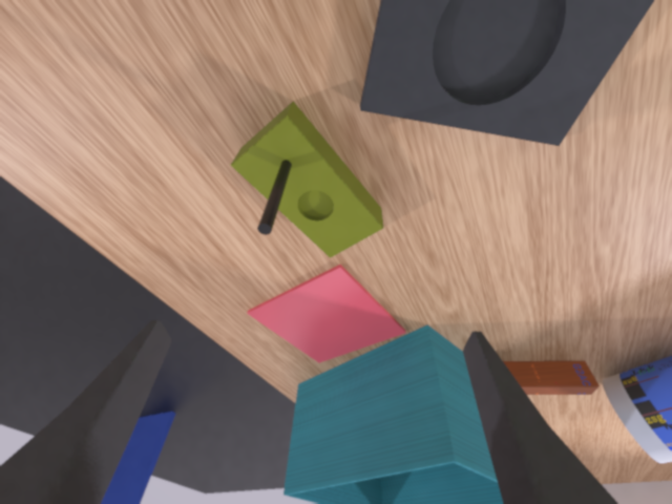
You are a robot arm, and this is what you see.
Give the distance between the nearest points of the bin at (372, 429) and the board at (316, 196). approx. 4.7 in
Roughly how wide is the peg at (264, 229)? approx. 0.2 in
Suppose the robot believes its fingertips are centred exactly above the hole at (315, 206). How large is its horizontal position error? approx. 0.3 in
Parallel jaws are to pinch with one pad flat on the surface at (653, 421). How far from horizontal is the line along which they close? approx. 27°
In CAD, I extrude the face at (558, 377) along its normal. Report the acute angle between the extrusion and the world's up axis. approx. 90°
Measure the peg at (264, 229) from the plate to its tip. approx. 1.9 in
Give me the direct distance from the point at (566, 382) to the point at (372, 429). approx. 6.9 in
